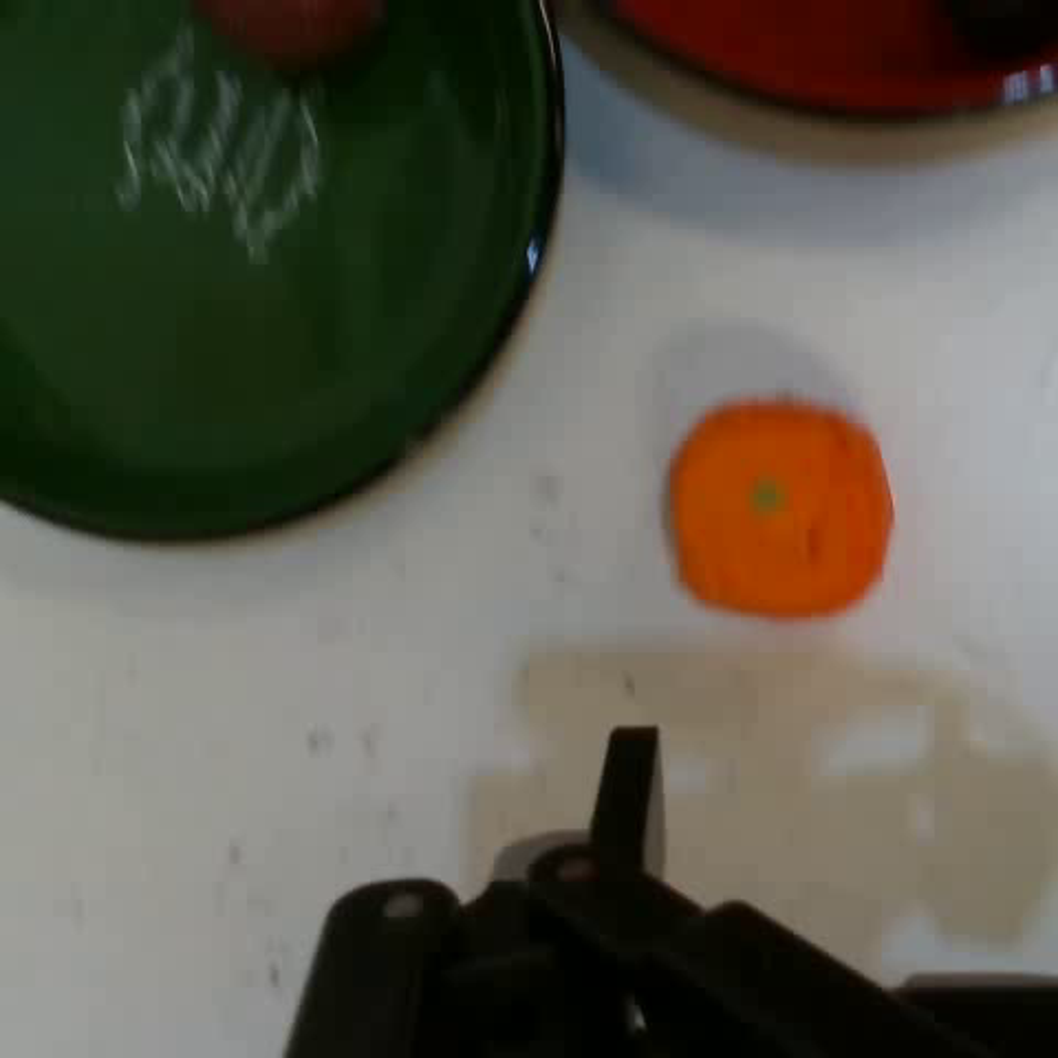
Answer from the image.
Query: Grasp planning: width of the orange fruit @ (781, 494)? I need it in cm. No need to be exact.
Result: about 6 centimeters
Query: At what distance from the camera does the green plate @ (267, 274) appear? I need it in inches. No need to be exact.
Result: about 15 inches
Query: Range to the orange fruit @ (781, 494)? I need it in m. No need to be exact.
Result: about 0.34 meters
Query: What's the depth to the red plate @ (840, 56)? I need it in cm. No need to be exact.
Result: about 37 centimeters
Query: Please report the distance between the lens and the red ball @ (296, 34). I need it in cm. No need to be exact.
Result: about 36 centimeters
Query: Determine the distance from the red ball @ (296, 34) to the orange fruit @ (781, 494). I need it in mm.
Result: about 180 millimeters
